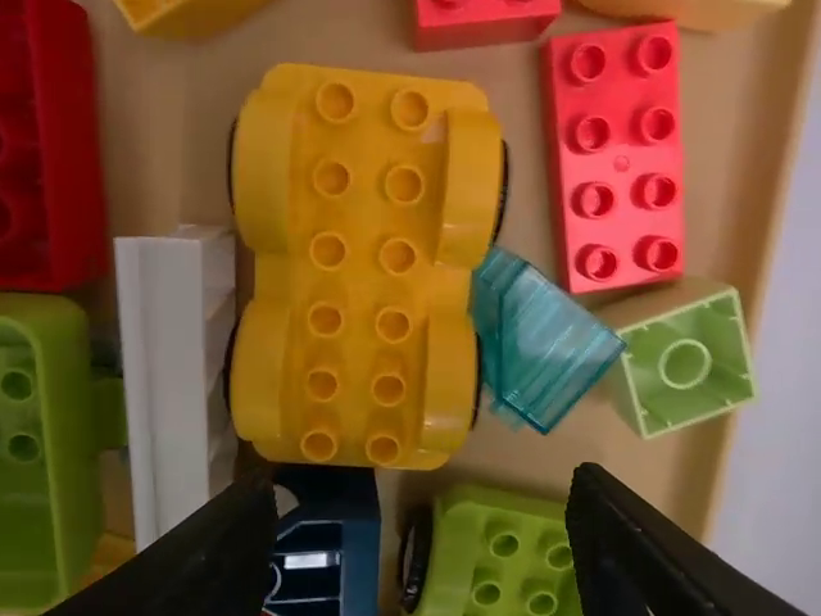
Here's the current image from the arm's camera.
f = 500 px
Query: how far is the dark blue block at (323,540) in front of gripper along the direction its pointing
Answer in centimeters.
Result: ~1.6 centimeters
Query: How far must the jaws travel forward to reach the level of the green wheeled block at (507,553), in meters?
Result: ~0.025 meters
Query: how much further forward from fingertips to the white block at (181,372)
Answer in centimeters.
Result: ~1.9 centimeters
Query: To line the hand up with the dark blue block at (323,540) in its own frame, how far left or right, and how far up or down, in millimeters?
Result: left by 25 millimeters, down by 33 millimeters
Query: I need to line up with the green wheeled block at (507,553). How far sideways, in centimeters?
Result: right by 2.3 centimeters
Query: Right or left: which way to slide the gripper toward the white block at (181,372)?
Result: left
